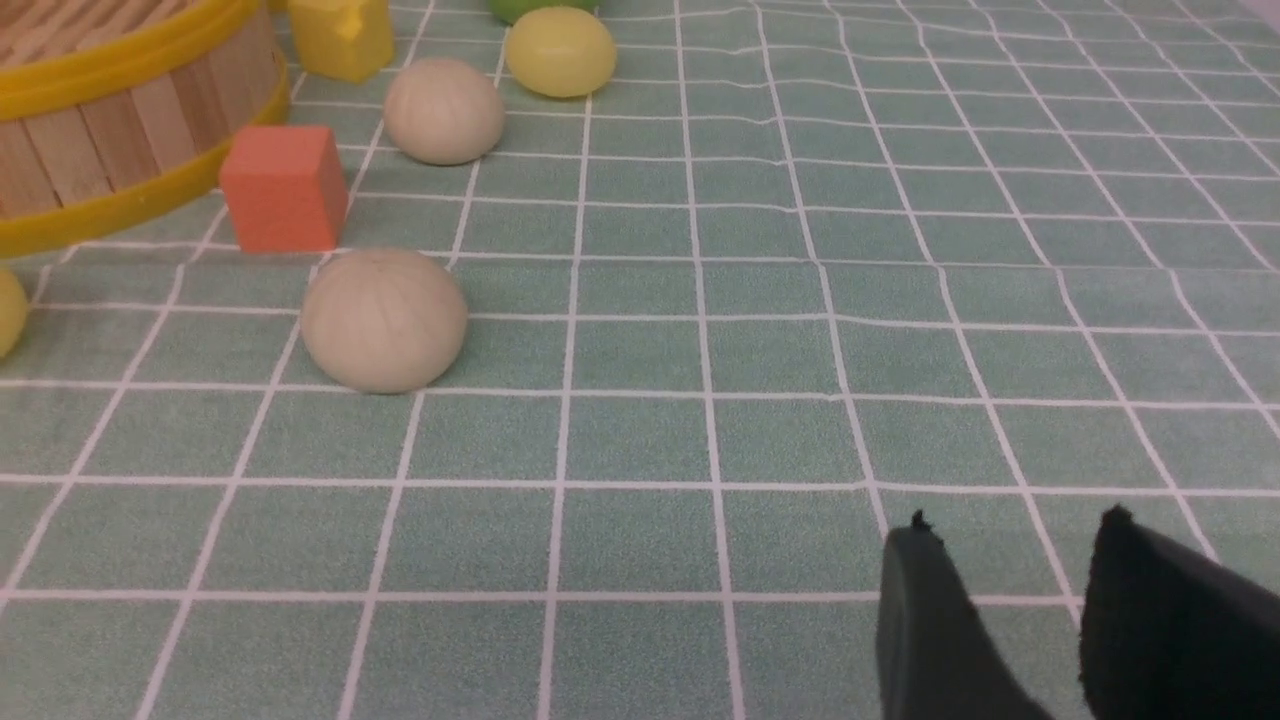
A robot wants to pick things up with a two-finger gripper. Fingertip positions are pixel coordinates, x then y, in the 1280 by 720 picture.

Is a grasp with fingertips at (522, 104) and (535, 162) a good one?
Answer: No

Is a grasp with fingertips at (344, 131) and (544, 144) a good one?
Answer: Yes

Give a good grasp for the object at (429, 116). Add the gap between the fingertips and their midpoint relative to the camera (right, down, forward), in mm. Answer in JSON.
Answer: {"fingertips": [[342, 139], [548, 131]], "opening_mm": 89, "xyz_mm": [-94, -107, 403]}

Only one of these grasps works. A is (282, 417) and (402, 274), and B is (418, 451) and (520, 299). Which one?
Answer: A

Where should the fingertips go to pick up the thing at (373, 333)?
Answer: [[258, 356], [513, 350]]

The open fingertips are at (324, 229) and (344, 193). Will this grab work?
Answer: No

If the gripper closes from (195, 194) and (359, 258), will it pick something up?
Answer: No

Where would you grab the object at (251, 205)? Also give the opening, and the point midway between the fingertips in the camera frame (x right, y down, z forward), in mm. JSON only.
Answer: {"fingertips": [[219, 211], [368, 209]], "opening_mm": 56, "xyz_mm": [-142, -65, 356]}

